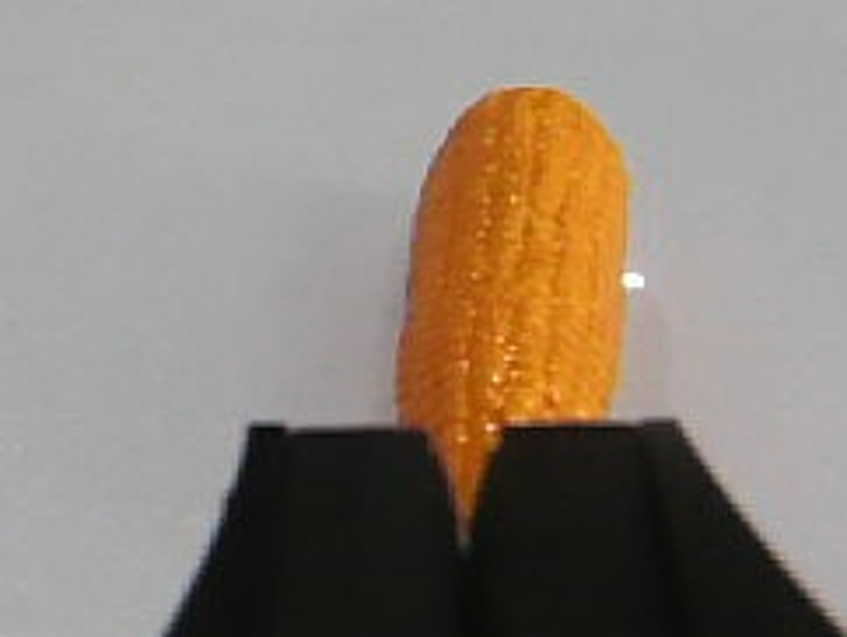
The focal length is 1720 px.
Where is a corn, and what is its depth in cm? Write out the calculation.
Position in the image: (512, 320)
Endpoints: (409, 293), (621, 316)
Apparent size = √((621 − 409)² + (316 − 293)²) = 213 px
Real size ≈ 4.5 cm
Distance = focal length × real size / apparent size = 1720 × 4.5 / 213 = 36.3 cm
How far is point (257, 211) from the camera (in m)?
0.45
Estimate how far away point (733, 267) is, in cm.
43.3
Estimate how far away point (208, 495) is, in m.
0.36
